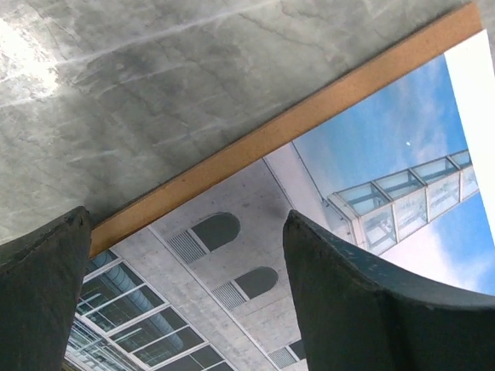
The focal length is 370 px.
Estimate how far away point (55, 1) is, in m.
0.116
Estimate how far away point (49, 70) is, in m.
0.126
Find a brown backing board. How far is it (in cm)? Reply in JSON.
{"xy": [286, 122], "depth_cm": 14.0}
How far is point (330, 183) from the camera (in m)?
0.156
